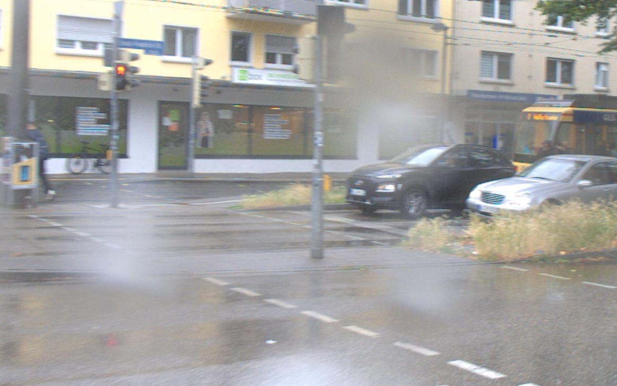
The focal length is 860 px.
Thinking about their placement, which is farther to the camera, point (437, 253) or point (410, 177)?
point (410, 177)

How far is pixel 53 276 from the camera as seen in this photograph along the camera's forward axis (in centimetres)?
933

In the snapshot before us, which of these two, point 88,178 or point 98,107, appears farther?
point 98,107

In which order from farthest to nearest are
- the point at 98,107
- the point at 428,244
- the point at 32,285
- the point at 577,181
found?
the point at 98,107
the point at 577,181
the point at 428,244
the point at 32,285

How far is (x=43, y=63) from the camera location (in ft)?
99.5

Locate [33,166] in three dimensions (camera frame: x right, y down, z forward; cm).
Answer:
(-541, -50, 1723)

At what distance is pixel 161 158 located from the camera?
108ft

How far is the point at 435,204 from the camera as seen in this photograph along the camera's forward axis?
58.9 ft

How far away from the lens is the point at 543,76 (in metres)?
42.9

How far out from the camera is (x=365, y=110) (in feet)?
123

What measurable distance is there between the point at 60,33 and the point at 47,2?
3.62 ft

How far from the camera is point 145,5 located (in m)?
32.0

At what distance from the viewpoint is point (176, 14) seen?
32.6m

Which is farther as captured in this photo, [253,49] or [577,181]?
[253,49]

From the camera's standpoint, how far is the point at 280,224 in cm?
1572

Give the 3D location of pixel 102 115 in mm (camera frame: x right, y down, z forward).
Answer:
(-7491, -2690, 31519)

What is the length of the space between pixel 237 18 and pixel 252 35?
3.04 ft

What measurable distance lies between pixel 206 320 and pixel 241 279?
6.98 ft

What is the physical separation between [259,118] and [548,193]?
1020 inches

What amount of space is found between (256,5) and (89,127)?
7591 millimetres

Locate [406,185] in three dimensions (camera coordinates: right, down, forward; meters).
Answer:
(2.00, -0.14, 17.53)

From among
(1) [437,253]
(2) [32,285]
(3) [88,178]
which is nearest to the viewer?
(2) [32,285]

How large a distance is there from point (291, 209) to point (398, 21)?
21028 mm
